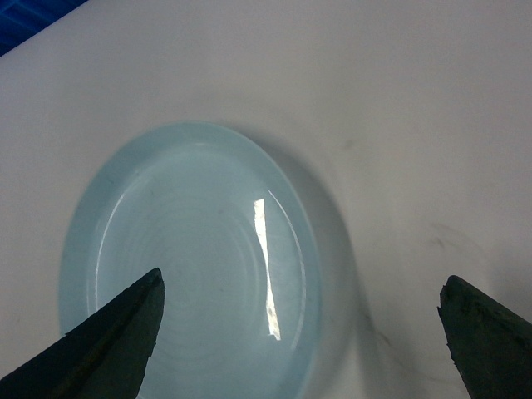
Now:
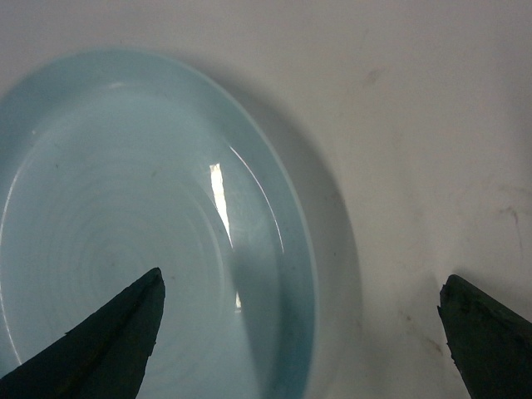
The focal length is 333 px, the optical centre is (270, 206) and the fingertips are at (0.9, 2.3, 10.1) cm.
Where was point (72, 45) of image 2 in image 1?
[155, 120]
